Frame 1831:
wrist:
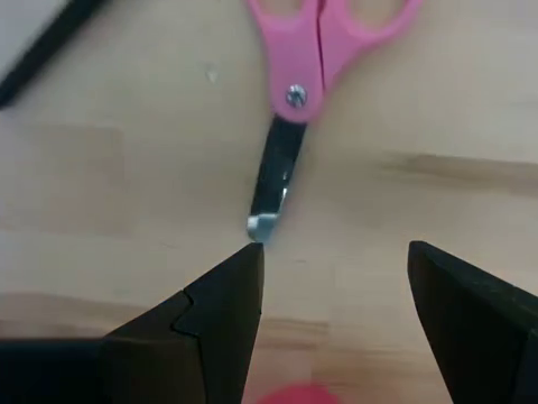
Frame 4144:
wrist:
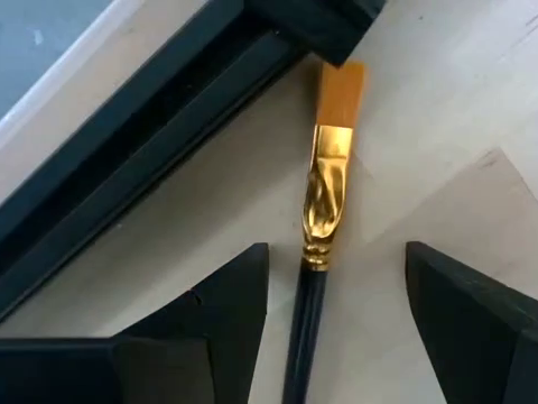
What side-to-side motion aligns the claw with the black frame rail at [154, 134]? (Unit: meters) 0.048 m to the left
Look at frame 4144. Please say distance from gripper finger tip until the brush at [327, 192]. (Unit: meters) ~0.023 m
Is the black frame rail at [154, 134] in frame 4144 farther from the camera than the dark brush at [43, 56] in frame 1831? no
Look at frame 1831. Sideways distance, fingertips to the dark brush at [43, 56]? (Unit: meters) 0.102 m to the left
